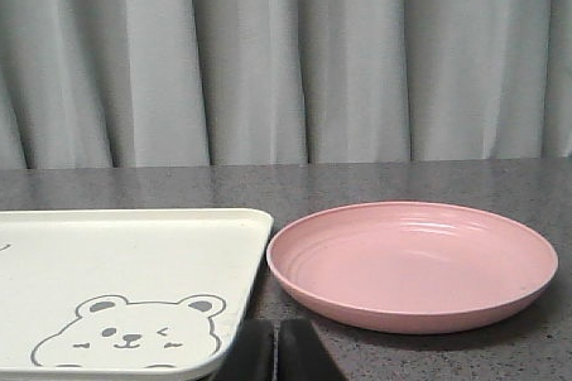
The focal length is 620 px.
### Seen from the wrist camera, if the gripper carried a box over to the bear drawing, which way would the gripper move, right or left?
Left.

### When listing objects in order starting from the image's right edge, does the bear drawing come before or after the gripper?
After.

